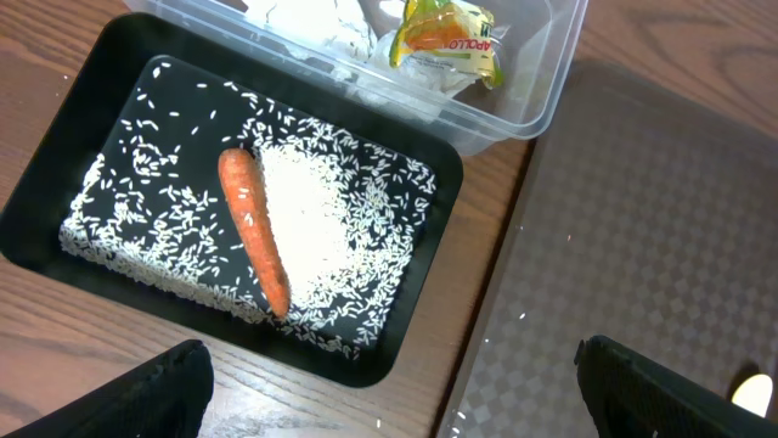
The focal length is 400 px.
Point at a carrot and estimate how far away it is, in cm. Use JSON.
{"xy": [241, 186], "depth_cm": 28.2}
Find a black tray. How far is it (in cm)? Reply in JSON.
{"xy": [139, 37], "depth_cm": 28.7}
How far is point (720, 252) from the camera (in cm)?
36.0
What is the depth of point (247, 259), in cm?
30.2
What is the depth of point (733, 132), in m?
0.37
